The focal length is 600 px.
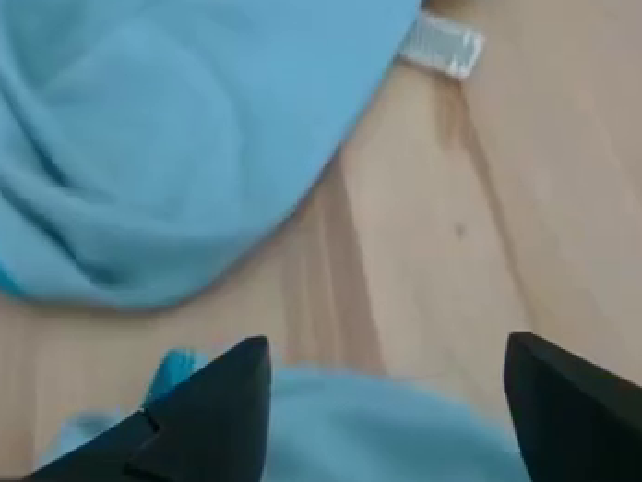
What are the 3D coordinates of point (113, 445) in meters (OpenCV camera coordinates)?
(-0.023, 0.022, 0.065)

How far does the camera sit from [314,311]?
0.173 m

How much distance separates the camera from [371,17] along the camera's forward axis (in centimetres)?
21.4

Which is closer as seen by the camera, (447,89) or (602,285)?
(602,285)

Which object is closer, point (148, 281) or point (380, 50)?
point (148, 281)

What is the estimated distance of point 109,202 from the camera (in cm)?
16.1

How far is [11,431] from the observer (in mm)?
154

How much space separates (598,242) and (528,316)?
3.6 centimetres

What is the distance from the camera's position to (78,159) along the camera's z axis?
0.166 meters

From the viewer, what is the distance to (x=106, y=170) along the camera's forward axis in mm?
168

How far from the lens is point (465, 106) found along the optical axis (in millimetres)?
208

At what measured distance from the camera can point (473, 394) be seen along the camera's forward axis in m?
0.164

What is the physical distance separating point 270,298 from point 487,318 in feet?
0.209

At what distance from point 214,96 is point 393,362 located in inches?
3.79

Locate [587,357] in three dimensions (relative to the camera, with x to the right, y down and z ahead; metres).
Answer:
(0.077, 0.034, 0.170)

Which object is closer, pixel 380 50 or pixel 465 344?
pixel 465 344

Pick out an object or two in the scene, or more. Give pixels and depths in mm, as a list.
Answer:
- large light blue towel [142,87]: 183 mm
- small bunched light blue towel [345,475]: 136 mm

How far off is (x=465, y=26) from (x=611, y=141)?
0.068 metres
